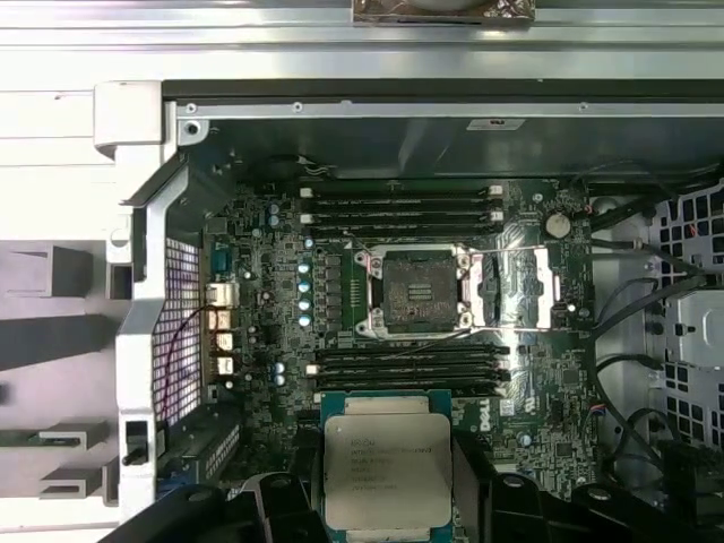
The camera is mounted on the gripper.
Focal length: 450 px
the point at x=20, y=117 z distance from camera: 374 millimetres.
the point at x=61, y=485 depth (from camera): 345 millimetres.
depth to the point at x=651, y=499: 360 millimetres.
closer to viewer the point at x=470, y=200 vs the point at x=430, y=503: The point at x=430, y=503.
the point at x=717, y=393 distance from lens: 320 millimetres.
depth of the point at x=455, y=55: 389 millimetres.
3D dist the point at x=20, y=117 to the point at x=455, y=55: 374 millimetres.
